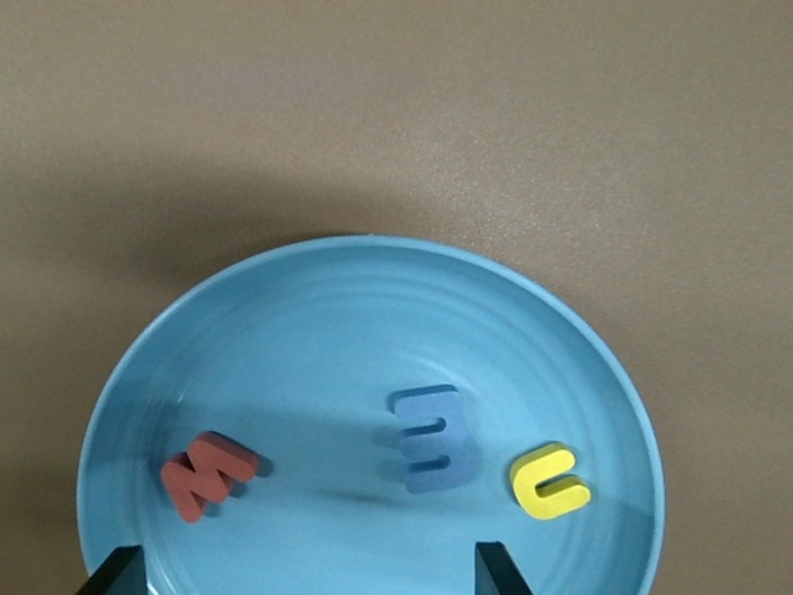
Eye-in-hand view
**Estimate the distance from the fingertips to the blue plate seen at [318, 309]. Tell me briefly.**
approx 7.8 cm

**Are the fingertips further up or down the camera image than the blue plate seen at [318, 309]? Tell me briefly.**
The fingertips are further down in the camera image.

